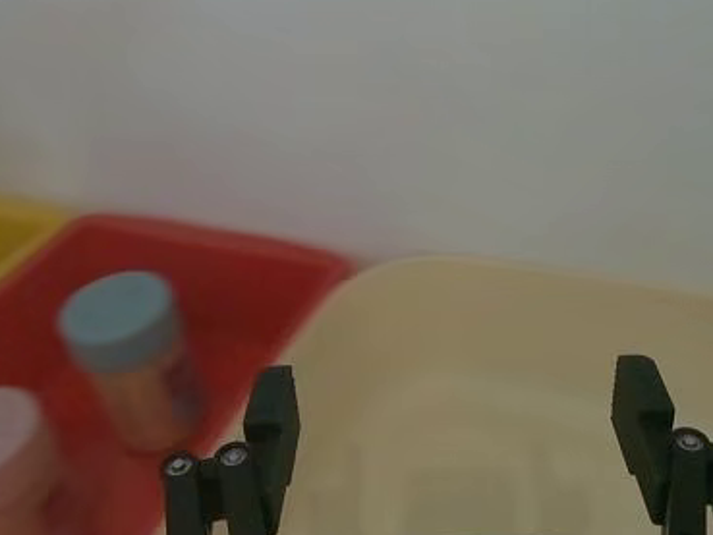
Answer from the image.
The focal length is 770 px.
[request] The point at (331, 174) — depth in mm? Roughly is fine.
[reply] About 397 mm
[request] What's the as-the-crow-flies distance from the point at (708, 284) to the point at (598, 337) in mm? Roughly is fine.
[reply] About 57 mm
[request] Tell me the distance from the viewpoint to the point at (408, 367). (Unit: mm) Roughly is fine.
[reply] About 413 mm
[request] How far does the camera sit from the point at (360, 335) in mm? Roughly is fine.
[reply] About 387 mm
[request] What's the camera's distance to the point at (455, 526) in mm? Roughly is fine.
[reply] About 351 mm
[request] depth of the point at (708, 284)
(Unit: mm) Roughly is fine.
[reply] About 342 mm
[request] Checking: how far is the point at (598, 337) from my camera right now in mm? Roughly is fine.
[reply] About 366 mm
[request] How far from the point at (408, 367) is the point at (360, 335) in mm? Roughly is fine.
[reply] About 42 mm
